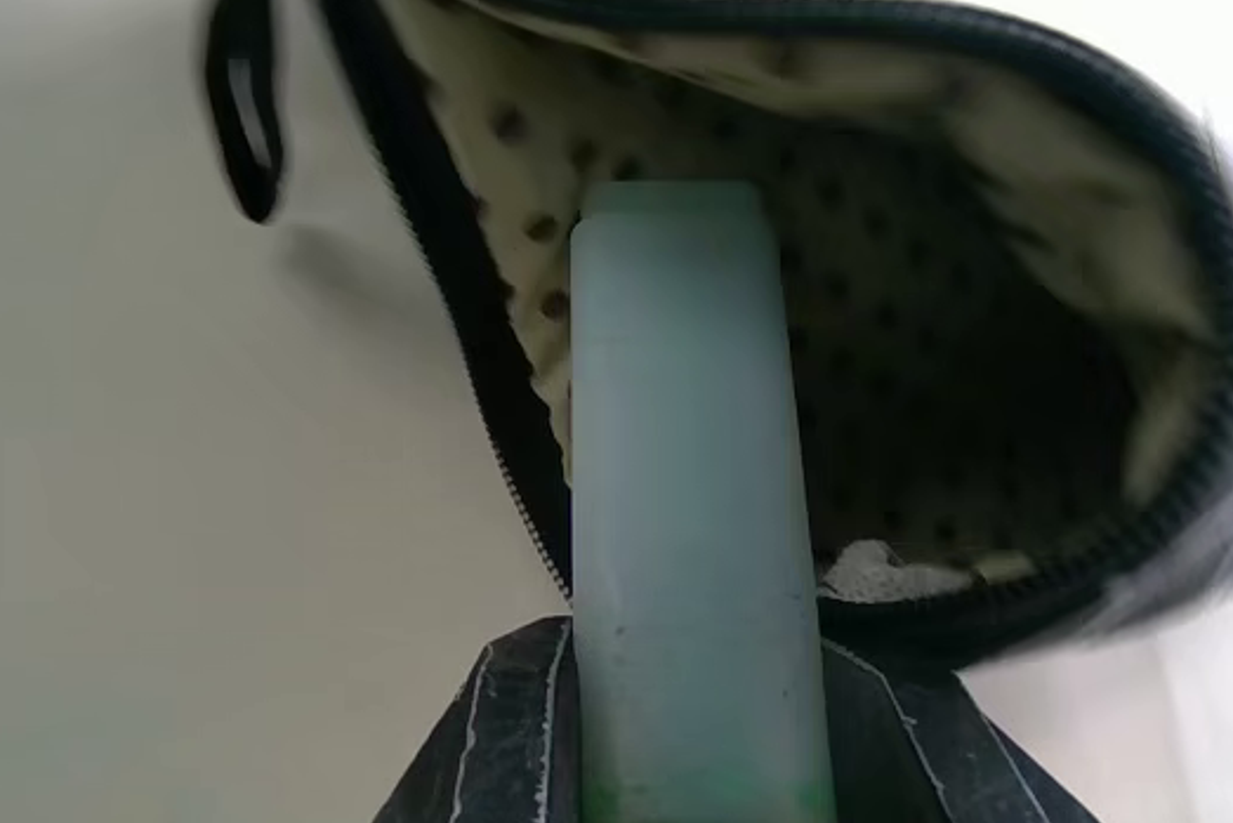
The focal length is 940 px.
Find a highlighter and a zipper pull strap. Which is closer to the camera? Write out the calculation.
Highlighter: at (689, 574), depth ≈ 8.8 cm
Zipper pull strap: at (234, 100), depth ≈ 15.3 cm
Depths: 8.8 < 15.3
Closer to the camera: highlighter
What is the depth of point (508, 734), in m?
0.072
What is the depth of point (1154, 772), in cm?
18.9
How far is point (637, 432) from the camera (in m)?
0.093
